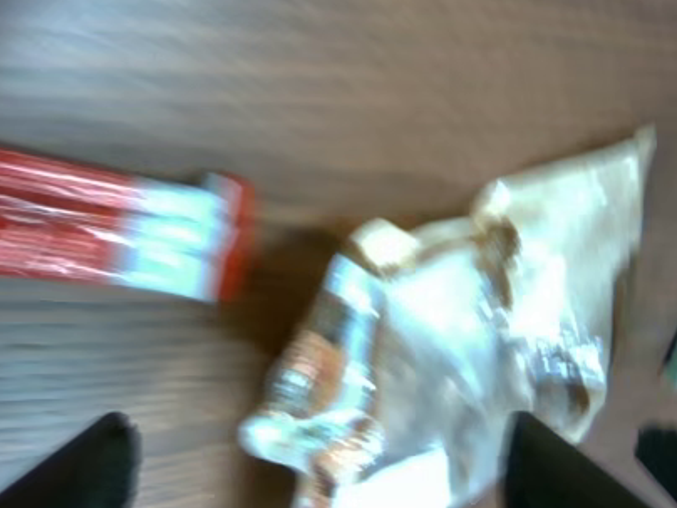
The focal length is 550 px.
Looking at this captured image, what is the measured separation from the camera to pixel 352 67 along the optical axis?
152 millimetres

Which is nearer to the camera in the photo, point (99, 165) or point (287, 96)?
point (99, 165)

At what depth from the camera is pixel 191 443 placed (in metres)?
0.17

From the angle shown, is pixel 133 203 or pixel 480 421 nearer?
pixel 133 203

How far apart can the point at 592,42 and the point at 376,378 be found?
0.15 meters

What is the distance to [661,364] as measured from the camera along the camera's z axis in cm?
36.4

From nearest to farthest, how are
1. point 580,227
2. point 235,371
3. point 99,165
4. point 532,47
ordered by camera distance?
point 99,165 → point 235,371 → point 532,47 → point 580,227

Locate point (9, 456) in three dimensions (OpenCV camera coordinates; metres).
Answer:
(-0.086, 0.053, 0.137)

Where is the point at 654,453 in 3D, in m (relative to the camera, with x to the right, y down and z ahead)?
(0.114, 0.072, 0.202)

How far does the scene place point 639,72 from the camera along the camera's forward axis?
229mm

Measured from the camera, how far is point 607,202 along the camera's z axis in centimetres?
22.0

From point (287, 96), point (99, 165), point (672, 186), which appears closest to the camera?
point (99, 165)

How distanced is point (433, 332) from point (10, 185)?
13.9cm

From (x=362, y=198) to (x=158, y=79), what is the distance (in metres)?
0.07

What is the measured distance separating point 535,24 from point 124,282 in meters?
0.16

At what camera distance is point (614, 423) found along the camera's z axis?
0.35 metres

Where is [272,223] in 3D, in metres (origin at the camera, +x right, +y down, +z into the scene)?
(-0.019, -0.009, 0.156)

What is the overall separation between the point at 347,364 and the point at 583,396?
13.3 cm

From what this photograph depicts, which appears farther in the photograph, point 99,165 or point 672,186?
point 672,186

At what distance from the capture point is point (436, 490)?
0.19m

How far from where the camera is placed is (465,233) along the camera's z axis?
0.663 feet

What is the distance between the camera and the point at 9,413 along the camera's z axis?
0.434ft

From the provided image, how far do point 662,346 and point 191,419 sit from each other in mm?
313
